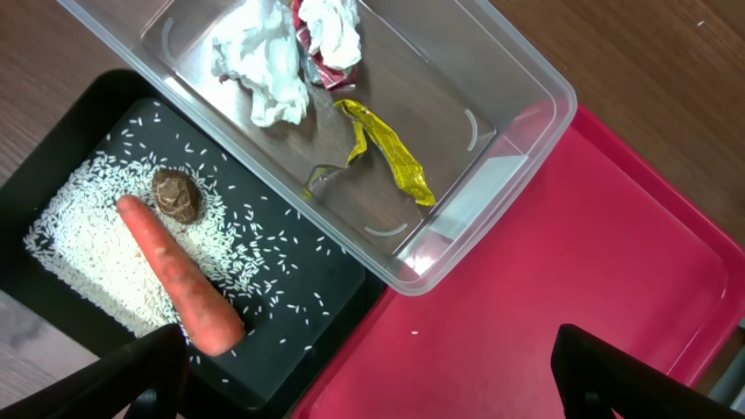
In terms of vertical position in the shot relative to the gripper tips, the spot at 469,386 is further down.
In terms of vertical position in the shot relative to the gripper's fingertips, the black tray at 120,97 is further up.
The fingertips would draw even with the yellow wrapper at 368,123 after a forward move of 8.9 in.
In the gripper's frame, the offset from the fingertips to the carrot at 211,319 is 4.9 in to the left, 5.2 in down and 6.0 in forward.
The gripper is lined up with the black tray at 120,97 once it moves 8.0 in to the left and 0.8 in up.
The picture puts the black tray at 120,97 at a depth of 11.9 in.
